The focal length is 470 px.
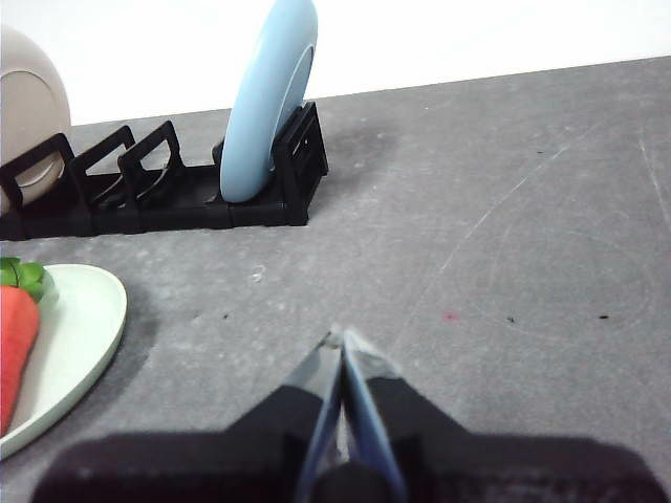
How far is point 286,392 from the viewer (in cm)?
9.3

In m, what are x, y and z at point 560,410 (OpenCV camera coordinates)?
(0.108, 0.080, 0.236)

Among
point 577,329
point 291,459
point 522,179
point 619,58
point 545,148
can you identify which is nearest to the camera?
point 291,459

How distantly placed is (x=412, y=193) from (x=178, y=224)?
0.228 m

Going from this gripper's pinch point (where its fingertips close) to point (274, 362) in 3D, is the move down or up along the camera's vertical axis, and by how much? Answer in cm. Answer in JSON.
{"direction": "down", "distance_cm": 4.5}

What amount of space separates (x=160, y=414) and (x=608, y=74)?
64.9 centimetres

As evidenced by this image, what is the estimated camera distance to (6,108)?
460 mm

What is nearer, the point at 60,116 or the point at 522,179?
the point at 522,179

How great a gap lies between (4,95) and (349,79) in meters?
0.451

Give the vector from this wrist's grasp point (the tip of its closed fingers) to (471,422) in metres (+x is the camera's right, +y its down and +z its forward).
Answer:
(0.064, 0.061, 0.106)

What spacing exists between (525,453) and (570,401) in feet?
0.697

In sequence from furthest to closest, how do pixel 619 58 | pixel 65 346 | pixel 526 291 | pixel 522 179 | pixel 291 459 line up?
pixel 619 58 > pixel 522 179 > pixel 65 346 > pixel 526 291 > pixel 291 459

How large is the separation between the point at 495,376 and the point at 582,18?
0.587 m

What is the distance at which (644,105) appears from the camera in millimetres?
521

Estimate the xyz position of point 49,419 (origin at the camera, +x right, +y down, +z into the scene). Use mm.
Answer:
(-166, 96, 268)

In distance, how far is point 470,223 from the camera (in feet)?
1.273

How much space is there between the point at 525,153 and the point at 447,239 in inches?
6.53

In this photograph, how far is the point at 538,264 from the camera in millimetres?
331

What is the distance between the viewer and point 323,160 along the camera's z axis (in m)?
0.509

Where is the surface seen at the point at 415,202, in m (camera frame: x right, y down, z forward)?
(0.066, -0.043, 0.432)

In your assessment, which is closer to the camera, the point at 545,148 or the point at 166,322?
the point at 166,322

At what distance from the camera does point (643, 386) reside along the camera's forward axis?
239 mm

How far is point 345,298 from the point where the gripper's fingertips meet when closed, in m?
0.203

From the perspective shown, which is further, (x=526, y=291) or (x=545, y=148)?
(x=545, y=148)

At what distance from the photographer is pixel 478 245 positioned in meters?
0.361

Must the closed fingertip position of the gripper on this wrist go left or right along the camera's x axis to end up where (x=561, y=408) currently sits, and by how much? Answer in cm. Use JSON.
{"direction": "right", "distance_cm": 10.9}

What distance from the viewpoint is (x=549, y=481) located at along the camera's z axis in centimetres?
5.3
